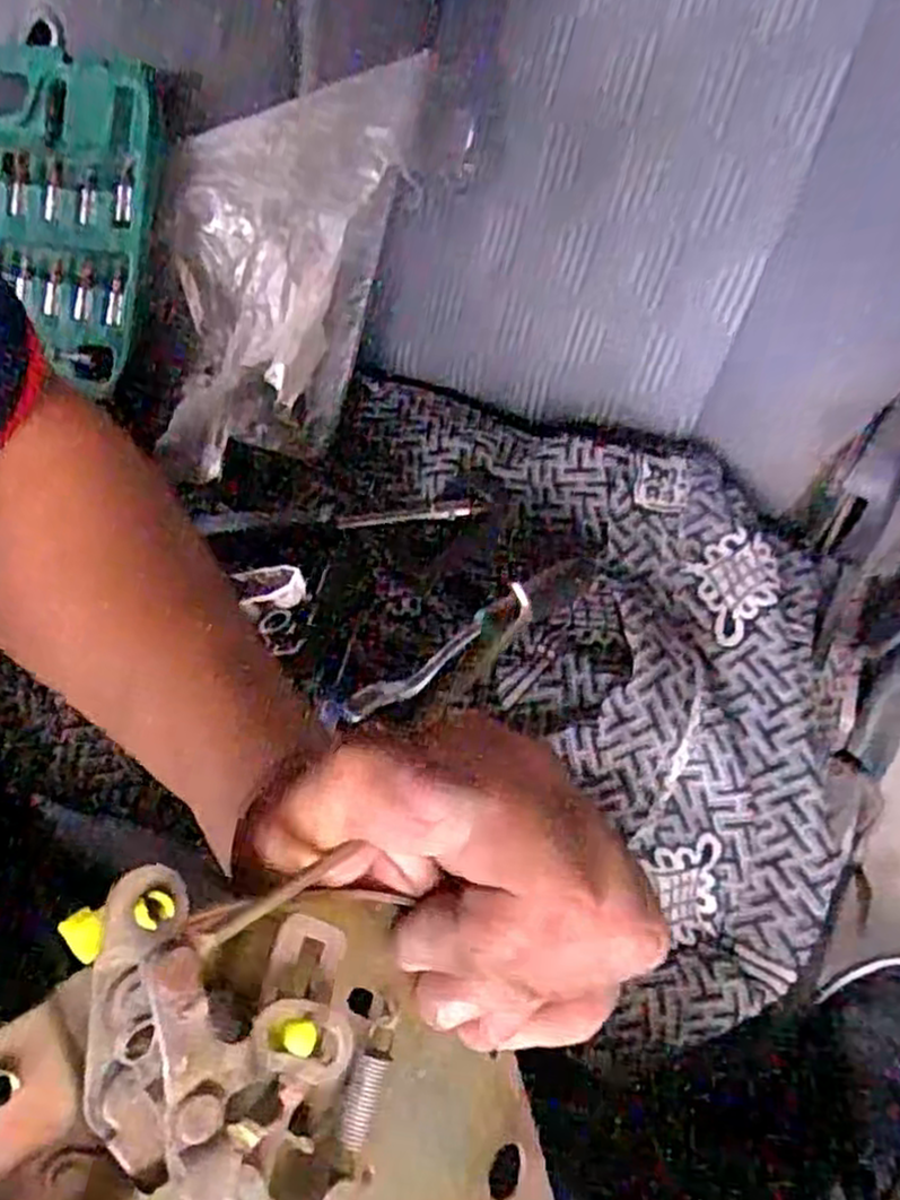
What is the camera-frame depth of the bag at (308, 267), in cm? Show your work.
Opposite edges: (427, 51), (182, 476)
Real span parallel to the image plane ~ 28.2 cm
Apparent span = sqrt((427 - 182)**2 + (476 - 51)**2) = 491 px
Focal length ~ 840 px
Depth = focal length * real span / apparent span = 840 * 28.2 / 491 = 48.2 cm
